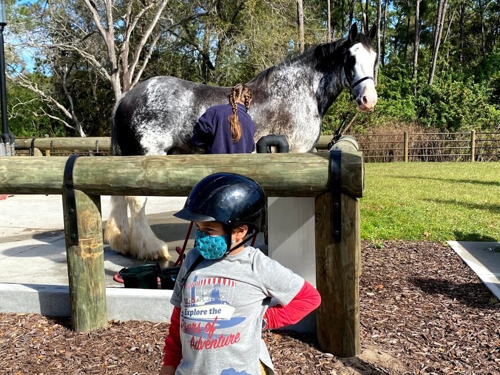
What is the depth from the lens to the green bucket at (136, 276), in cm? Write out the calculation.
Edges: (118, 273), (158, 273)
Real size across the view ≈ 31.0 cm
Size in pixels = 158 − 118 = 40 px
Focal length ≈ 470 px
Depth = focal length × real size / size in pixels = 470 × 31.0 / 40 = 364.2 cm
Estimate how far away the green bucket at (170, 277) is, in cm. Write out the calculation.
Edges: (170, 266), (170, 289)
Real size across the view ≈ 18.1 cm
Size in pixels = 289 − 266 = 23 px
Depth = focal length × real size / size in pixels = 470 × 18.1 / 23 = 369.9 cm
